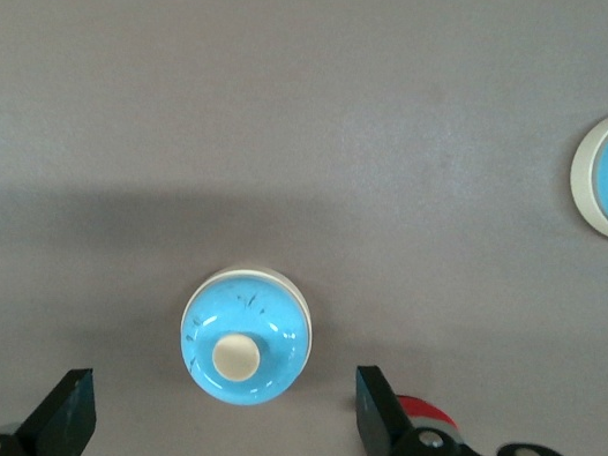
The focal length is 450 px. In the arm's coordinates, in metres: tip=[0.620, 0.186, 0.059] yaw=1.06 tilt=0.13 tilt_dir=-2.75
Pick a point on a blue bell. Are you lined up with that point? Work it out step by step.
Blue bell: pixel (246, 336)
Where the gripper would land: (233, 355)
Gap right in the image ≈ 0.006 m
Gap up in the image ≈ 0.008 m
Image right, in the arm's axes = (cos(yaw), sin(yaw)) = (cos(1.06), sin(1.06)) = (0.489, 0.872)
Image up, in the arm's axes = (-sin(yaw), cos(yaw)) = (-0.872, 0.489)
Move = gap right * image right + gap up * image up = 0.006 * (0.489, 0.872) + 0.008 * (-0.872, 0.489) = (-0.004, 0.009) m
Goal = tip + move = (0.620, 0.186) + (-0.004, 0.009) = (0.616, 0.195) m
Length of the move = sqrt((-0.004)^2 + 0.009^2) = 0.010 m
Lined up (within 0.02 m)? 0.010 < 0.02, so yes
